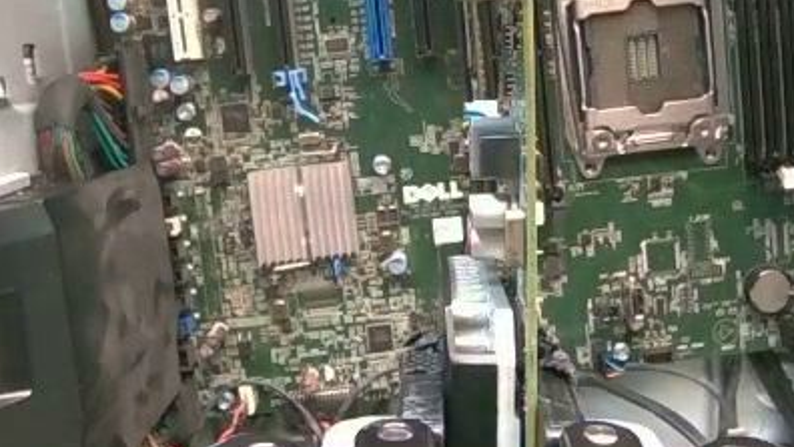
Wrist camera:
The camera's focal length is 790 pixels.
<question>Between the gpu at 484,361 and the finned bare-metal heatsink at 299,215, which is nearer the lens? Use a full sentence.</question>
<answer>Of the finned bare-metal heatsink at 299,215 and the gpu at 484,361, the lower depth value goes to the gpu.</answer>
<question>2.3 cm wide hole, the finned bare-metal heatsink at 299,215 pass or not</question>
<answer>No.</answer>
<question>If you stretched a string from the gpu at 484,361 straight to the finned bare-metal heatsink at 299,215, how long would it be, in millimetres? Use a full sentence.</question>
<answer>From the gpu at 484,361 to the finned bare-metal heatsink at 299,215 it is 237 mm.</answer>
